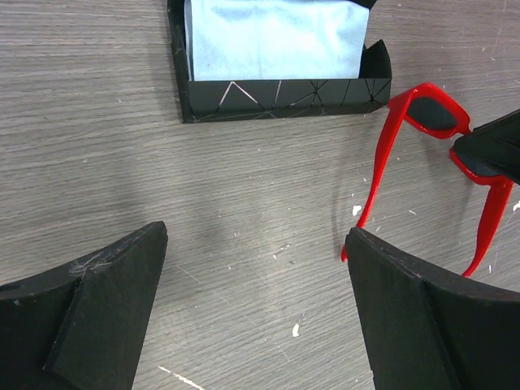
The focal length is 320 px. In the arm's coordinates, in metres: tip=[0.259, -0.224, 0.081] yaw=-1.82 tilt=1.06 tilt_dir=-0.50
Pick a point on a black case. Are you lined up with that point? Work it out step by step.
Black case: pixel (338, 97)
Where the gripper would land, going straight down: (213, 232)
Offset right in the picture ≈ 0.079 m
Offset up in the picture ≈ 0.098 m
Picture right, in the arm's axes = (cos(yaw), sin(yaw)) = (cos(-1.82), sin(-1.82)) = (-0.247, -0.969)
Picture up, in the arm's axes = (-sin(yaw), cos(yaw)) = (0.969, -0.247)
Move = offset right * picture right + offset up * picture up = 0.079 * (-0.247, -0.969) + 0.098 * (0.969, -0.247) = (0.075, -0.101) m
New position = tip + move = (0.259, -0.224) + (0.075, -0.101) = (0.334, -0.325) m
Distance to move = sqrt(0.075^2 + (-0.101)^2) = 0.126 m
Lined up (within 0.02 m)? 0.126 >= 0.02, so no
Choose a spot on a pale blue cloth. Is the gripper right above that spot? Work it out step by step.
Pale blue cloth: pixel (239, 40)
Where the gripper would land, going straight down: (213, 232)
Offset right in the picture ≈ 0.007 m
Offset up in the picture ≈ 0.129 m
Picture right, in the arm's axes = (cos(yaw), sin(yaw)) = (cos(-1.82), sin(-1.82)) = (-0.247, -0.969)
Picture up, in the arm's axes = (-sin(yaw), cos(yaw)) = (0.969, -0.247)
Move = offset right * picture right + offset up * picture up = 0.007 * (-0.247, -0.969) + 0.129 * (0.969, -0.247) = (0.123, -0.039) m
New position = tip + move = (0.259, -0.224) + (0.123, -0.039) = (0.382, -0.263) m
Distance to move = sqrt(0.123^2 + (-0.039)^2) = 0.129 m
Lined up (within 0.02 m)? 0.129 >= 0.02, so no
